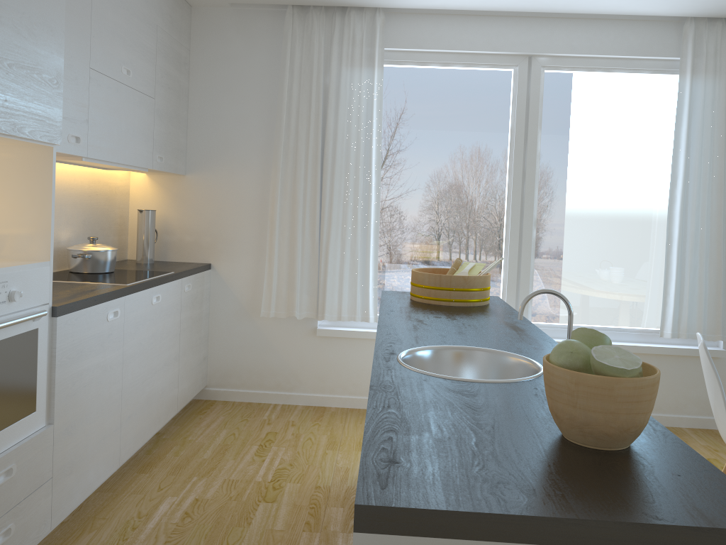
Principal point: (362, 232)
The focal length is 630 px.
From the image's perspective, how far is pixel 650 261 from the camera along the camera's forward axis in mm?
4296

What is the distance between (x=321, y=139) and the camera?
13.9 feet

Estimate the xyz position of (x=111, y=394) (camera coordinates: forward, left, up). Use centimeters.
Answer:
(285, 114, -74)

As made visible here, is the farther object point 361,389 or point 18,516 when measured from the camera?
point 361,389

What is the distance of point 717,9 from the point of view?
12.8 ft

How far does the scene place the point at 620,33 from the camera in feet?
13.7

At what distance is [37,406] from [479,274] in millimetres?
1936

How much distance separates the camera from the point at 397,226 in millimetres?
4368

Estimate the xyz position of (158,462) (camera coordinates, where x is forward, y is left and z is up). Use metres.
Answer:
(3.28, 1.07, -1.20)

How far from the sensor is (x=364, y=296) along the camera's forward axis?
4.21 meters

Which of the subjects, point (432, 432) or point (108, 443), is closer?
point (432, 432)

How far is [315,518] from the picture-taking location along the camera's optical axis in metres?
2.76

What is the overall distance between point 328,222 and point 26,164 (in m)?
2.14

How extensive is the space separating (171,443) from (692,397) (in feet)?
11.0

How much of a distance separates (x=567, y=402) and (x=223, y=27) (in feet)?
12.6

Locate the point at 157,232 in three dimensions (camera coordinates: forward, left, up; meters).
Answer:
(4.28, 1.40, 0.00)

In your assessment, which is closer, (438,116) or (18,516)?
(18,516)

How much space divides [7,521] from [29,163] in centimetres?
124

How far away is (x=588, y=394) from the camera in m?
1.09

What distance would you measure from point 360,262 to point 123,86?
6.03 ft

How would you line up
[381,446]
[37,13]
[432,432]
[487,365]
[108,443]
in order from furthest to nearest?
1. [108,443]
2. [37,13]
3. [487,365]
4. [432,432]
5. [381,446]

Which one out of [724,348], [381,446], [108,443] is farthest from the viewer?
[724,348]

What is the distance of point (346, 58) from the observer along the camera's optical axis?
419 cm
